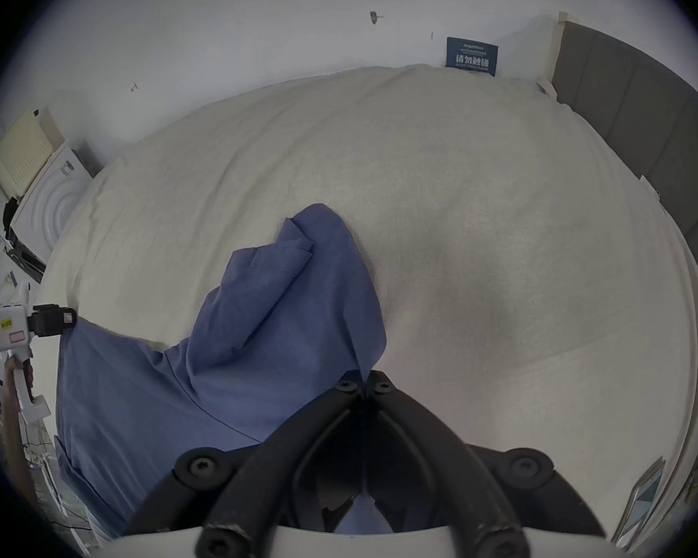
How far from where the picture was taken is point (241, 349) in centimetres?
16.1

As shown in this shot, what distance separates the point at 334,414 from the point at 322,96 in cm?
52.2

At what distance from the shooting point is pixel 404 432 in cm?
6.3

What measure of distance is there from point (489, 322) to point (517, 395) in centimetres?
5.8

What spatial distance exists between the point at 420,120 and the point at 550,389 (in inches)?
14.12

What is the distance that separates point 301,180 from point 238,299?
0.148 m

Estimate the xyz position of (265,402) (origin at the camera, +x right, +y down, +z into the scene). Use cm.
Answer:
(-5.8, 8.5, 13.9)

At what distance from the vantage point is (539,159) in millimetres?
211

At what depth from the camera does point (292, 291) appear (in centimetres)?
17.3

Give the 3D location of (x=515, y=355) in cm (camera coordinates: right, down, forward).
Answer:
(11.7, 5.6, 13.0)

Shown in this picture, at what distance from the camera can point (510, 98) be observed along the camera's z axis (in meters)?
0.322

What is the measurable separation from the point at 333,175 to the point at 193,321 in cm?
20.5

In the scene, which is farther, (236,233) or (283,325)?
(236,233)

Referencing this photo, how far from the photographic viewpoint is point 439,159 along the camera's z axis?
0.226 metres

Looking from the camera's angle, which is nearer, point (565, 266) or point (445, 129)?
point (565, 266)

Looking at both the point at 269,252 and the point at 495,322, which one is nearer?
the point at 495,322

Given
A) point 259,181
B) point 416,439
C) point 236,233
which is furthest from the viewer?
point 259,181

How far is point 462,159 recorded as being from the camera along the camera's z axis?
222mm

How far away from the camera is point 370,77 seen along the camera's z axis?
42.6cm

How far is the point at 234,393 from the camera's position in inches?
5.75

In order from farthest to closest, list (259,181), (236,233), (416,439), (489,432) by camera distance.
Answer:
(259,181) → (236,233) → (489,432) → (416,439)

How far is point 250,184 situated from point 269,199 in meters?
0.051

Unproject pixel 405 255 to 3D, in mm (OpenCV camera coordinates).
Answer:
(44, -18, 177)
